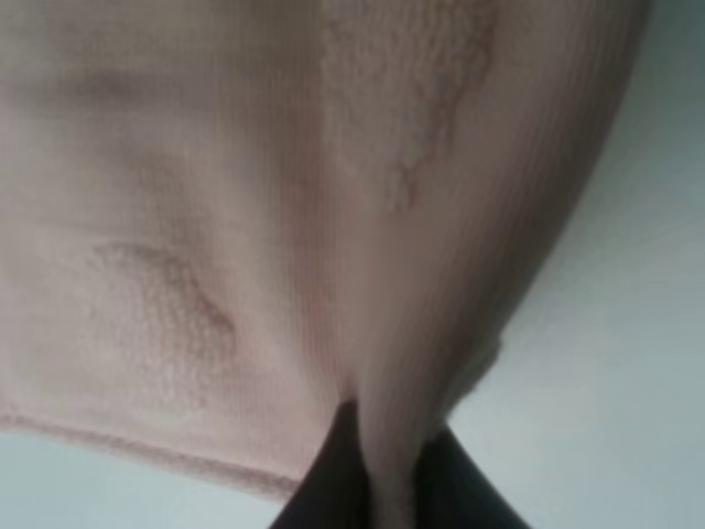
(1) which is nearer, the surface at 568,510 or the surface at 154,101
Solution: the surface at 154,101
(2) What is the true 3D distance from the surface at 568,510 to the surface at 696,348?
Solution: 4 cm
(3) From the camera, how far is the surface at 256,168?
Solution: 11 cm
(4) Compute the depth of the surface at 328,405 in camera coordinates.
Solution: 12 cm
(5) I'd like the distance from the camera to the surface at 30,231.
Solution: 12 cm
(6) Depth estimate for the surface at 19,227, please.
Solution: 13 cm
